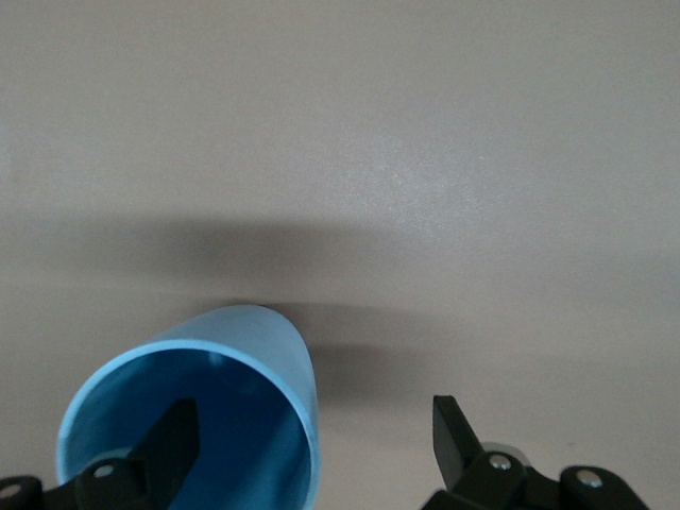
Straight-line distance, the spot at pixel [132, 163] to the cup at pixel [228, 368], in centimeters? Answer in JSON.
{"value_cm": 11.8}

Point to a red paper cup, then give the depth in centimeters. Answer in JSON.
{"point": null, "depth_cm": null}

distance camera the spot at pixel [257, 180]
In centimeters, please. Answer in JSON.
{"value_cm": 21.1}

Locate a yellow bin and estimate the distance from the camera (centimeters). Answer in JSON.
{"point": null, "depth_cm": null}

